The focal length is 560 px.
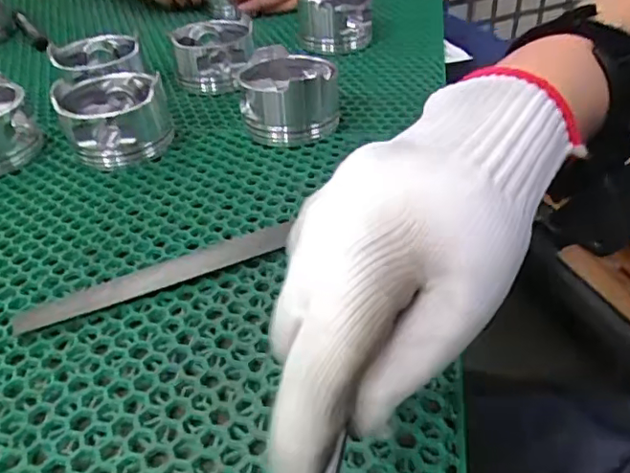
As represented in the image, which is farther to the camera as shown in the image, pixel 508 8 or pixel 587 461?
pixel 508 8

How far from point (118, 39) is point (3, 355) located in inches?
12.88

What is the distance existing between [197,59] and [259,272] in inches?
9.87

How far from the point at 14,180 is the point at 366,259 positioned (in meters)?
0.350

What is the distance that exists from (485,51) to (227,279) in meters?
0.645

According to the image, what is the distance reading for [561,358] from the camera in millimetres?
831

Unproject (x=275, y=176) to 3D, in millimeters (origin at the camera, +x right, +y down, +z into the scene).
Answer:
(-28, -42, 397)

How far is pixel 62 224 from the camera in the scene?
369 mm

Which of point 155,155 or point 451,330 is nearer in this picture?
point 451,330

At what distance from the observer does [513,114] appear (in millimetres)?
200

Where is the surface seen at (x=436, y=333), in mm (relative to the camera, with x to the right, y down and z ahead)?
(37, 30, 173)

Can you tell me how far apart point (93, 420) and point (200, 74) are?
0.335 meters

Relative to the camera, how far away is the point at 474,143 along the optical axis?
190mm

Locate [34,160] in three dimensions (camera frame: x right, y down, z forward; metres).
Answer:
(-0.217, -0.059, 0.435)

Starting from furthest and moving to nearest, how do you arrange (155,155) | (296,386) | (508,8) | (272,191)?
(508,8)
(155,155)
(272,191)
(296,386)

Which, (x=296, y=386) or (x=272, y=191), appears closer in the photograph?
(x=296, y=386)

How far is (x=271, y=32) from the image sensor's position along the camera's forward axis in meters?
0.633

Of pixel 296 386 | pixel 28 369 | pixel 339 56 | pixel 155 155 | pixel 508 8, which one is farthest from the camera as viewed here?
pixel 508 8

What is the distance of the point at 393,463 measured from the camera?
0.233m

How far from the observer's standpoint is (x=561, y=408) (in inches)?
17.62

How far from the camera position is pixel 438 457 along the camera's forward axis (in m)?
0.235

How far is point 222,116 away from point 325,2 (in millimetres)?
206

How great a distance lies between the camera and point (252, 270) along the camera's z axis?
32.4cm
